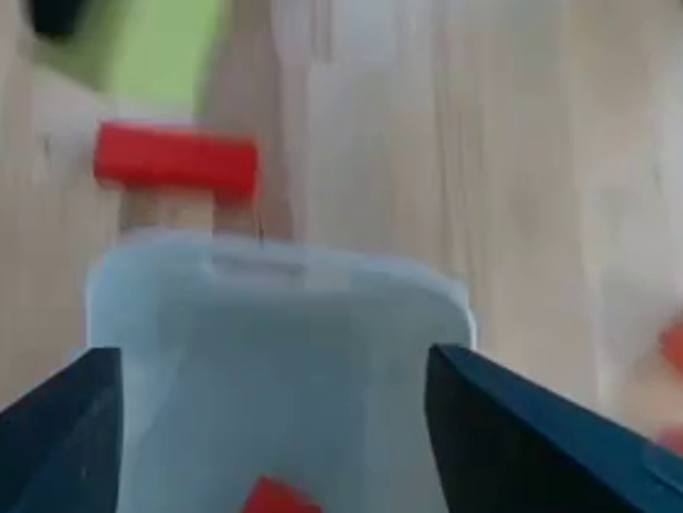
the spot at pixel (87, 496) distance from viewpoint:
82 millimetres
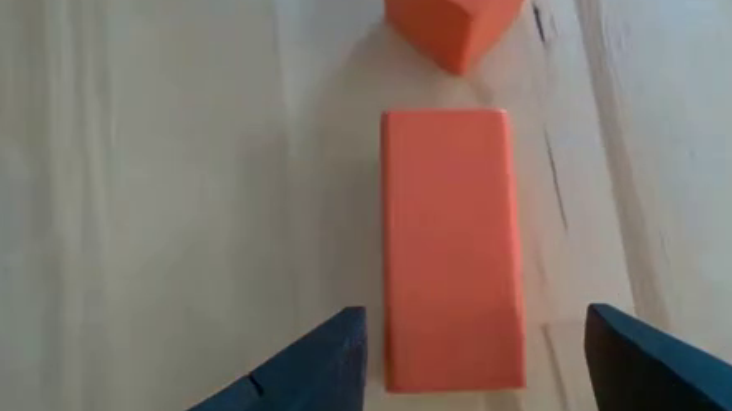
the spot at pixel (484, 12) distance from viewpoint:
129 millimetres
